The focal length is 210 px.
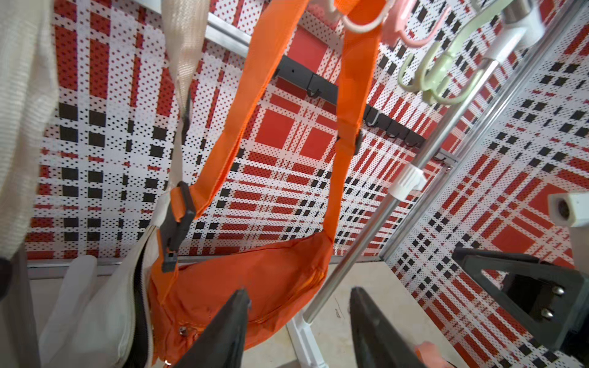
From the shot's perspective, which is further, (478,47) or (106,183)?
(478,47)

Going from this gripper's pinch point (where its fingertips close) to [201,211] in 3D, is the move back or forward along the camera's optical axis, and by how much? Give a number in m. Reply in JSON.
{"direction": "forward", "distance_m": 0.065}

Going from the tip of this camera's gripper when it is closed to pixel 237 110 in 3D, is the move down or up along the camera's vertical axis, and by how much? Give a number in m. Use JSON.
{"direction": "up", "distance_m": 0.101}

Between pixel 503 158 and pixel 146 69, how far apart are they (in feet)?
3.11

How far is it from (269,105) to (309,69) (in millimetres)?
98

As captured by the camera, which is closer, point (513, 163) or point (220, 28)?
point (220, 28)

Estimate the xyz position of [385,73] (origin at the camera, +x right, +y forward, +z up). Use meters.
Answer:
(0.195, 0.460, 0.226)

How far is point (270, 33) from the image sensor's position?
0.14m

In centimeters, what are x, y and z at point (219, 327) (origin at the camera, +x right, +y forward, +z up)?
(-2.7, 7.0, -4.7)

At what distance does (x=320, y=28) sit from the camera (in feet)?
1.18

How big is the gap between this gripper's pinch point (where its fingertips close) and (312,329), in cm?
47.7

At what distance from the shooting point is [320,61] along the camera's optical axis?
15.40 inches

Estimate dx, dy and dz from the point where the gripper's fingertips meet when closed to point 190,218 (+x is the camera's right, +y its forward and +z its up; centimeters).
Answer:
(-8.1, 6.1, 2.5)

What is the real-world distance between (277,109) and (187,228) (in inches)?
12.19

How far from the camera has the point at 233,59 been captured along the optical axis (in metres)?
0.34

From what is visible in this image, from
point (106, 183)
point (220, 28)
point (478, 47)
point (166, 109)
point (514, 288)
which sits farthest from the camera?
point (478, 47)

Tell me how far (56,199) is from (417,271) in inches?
40.80

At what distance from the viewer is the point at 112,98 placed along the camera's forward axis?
30.7 centimetres

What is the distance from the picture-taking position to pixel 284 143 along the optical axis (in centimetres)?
46.8

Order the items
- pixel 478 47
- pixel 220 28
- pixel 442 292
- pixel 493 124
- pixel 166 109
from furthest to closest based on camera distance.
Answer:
pixel 442 292, pixel 493 124, pixel 478 47, pixel 166 109, pixel 220 28

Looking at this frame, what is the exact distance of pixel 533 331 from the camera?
0.603 feet

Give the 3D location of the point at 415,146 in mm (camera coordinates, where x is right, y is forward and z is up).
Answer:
(333, 585, 93)

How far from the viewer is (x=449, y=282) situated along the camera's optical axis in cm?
72.1

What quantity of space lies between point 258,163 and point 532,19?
17.44 inches

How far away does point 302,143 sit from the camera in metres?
0.48

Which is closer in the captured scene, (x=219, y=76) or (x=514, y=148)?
(x=219, y=76)

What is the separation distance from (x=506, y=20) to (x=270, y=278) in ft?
1.43
